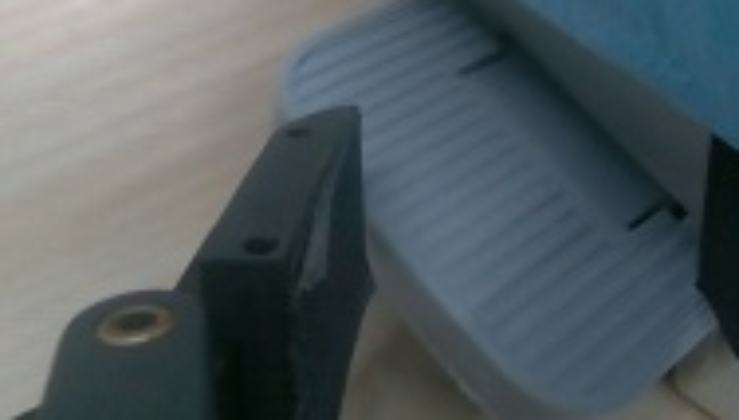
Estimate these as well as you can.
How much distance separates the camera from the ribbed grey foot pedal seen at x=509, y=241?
Maybe 0.107 meters.
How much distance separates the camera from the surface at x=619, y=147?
Maybe 0.126 meters.
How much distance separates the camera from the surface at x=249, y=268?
Maybe 0.074 meters.
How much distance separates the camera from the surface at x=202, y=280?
Maybe 0.076 meters.
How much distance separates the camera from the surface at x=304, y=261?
Maybe 0.079 meters.
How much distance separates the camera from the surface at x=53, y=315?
Maybe 0.140 meters.
